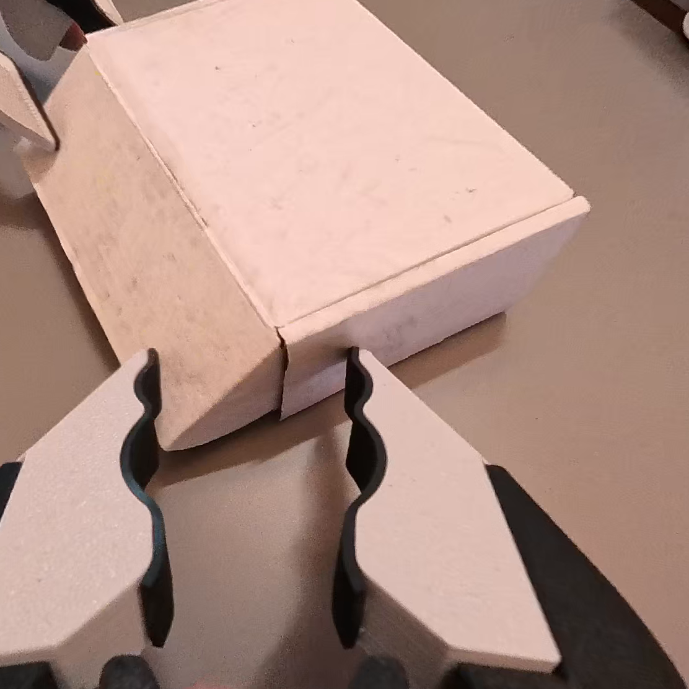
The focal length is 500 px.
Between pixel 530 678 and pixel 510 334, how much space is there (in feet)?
0.521

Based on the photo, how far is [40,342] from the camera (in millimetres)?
173

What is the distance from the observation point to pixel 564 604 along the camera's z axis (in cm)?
7.1

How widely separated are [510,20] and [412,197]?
22.7cm

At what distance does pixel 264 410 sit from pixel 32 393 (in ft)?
0.285

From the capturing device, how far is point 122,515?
72 millimetres

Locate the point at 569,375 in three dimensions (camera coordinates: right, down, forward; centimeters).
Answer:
(7.9, 1.3, 20.3)

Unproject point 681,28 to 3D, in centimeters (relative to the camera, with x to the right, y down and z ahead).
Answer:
(17.9, -17.1, 34.1)

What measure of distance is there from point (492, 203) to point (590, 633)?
0.125 m

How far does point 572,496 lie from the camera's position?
0.177m

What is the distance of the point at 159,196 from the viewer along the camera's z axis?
0.154 meters

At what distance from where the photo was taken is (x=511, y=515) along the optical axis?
8.4 cm

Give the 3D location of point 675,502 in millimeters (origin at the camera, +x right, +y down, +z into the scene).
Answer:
(105, 54, 182)

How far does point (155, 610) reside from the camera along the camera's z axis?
0.220ft

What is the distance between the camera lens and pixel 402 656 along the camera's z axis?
65mm

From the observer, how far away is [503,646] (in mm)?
63
